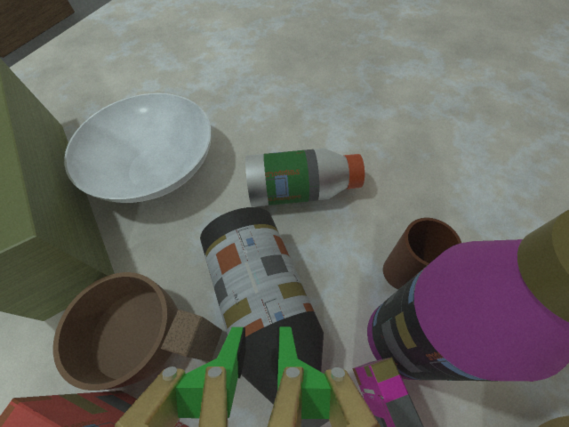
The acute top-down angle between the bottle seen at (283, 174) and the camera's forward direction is 87°.
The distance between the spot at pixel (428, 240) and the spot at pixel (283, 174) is 12 centimeters.
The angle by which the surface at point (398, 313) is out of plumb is 0°.
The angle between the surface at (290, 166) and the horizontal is 14°.
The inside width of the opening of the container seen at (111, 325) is 6 centimeters.
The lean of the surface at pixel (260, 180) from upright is 53°.
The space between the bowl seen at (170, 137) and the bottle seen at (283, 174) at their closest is 3 centimeters.
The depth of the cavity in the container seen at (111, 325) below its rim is 3 centimeters.
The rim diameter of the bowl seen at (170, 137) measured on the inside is 12 centimeters.
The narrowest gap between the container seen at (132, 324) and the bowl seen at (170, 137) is 6 centimeters.
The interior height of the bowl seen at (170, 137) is 4 centimeters.
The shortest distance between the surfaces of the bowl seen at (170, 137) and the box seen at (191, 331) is 10 centimeters.
